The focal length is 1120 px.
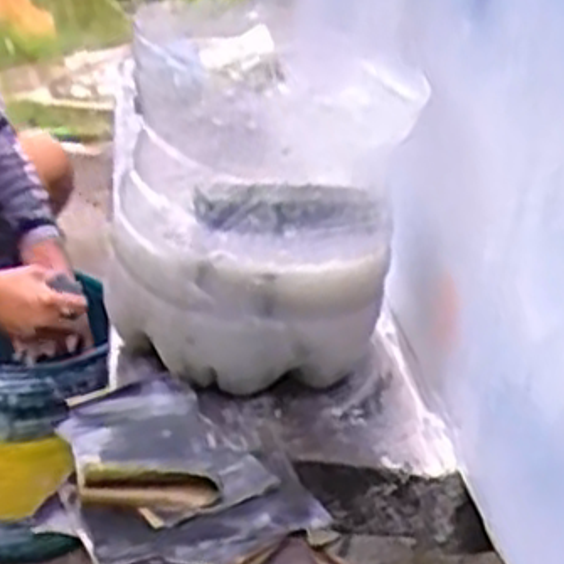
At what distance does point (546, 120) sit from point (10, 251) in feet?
4.141

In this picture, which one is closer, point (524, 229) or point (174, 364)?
point (524, 229)

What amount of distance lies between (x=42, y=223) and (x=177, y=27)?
94.2cm

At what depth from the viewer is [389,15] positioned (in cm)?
86.4

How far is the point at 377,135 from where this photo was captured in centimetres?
64.4

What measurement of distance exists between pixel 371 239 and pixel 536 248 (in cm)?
12.8

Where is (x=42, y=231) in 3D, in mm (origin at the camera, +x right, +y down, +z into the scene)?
(-340, -71, 1610)

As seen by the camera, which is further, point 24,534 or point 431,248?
point 24,534

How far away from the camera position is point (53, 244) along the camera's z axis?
1.487 m

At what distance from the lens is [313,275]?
61.0 centimetres

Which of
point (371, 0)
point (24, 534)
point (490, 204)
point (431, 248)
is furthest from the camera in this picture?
point (24, 534)

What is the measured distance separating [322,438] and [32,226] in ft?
3.558

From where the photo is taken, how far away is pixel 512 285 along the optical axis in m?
0.556

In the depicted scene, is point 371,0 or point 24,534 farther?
point 24,534

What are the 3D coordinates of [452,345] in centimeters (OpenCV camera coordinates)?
(9.8, 3.7, 64.7)

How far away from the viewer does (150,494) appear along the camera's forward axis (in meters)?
0.540

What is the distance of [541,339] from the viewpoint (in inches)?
20.42

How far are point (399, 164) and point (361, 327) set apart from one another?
0.320 ft

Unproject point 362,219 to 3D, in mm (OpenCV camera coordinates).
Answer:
(46, -35, 640)

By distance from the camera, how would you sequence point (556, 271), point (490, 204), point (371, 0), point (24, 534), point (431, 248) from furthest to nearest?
point (24, 534), point (371, 0), point (431, 248), point (490, 204), point (556, 271)

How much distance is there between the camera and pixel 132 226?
2.158 feet

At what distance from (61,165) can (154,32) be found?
121.3 cm

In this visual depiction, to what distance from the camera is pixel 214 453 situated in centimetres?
57.9
